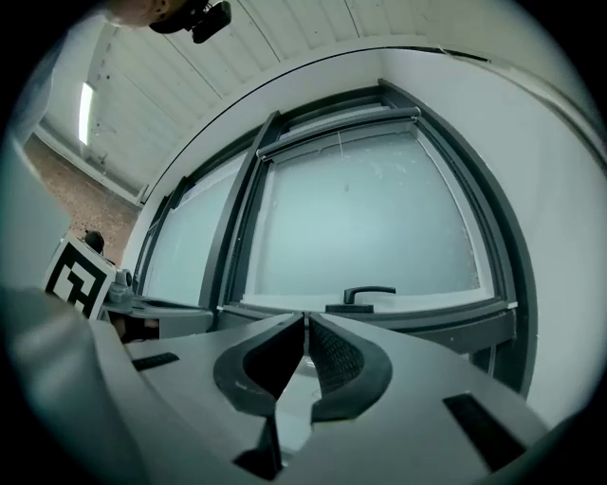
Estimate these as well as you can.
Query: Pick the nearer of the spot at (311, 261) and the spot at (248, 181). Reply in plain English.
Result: Looking at the spot at (311, 261) and the spot at (248, 181), the camera sits closer to the spot at (311, 261).
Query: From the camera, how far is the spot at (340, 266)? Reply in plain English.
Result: The estimated depth of the spot at (340, 266) from the camera is 401 millimeters.
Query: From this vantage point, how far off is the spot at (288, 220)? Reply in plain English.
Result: The spot at (288, 220) appears at a camera distance of 547 millimeters.
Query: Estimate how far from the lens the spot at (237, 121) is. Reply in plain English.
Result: Measured from the camera, the spot at (237, 121) is 1073 millimeters away.
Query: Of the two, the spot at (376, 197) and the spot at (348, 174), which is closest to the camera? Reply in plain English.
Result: In the comparison between the spot at (376, 197) and the spot at (348, 174), the closer to the camera is the spot at (376, 197).
